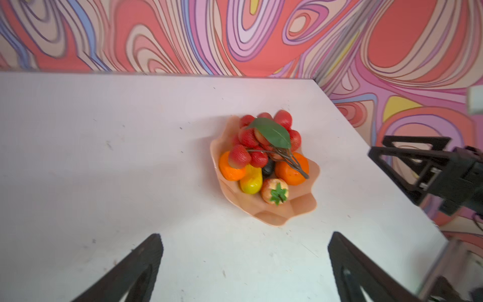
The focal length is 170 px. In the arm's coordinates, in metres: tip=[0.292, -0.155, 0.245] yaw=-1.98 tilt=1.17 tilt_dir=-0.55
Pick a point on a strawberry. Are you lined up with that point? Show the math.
Strawberry: pixel (239, 156)
Spot straight below the gripper: (193, 277)
Error right in the picture ≈ 0.043 m
Error up in the picture ≈ 0.164 m
Picture right, in the arm's axes = (cos(yaw), sin(yaw)) = (cos(-1.98), sin(-1.98)) = (-0.398, -0.917)
Picture up, in the arm's axes = (-sin(yaw), cos(yaw)) = (0.917, -0.398)
Move = error right × picture right + error up × picture up = 0.043 × (-0.398, -0.917) + 0.164 × (0.917, -0.398) = (0.133, -0.105) m
Target = tip + move = (0.292, -0.155) + (0.133, -0.105) = (0.425, -0.260) m
Distance to move = √(0.133² + (-0.105)²) = 0.169 m
Lined up (within 0.02 m)? 0.169 ≥ 0.02, so no
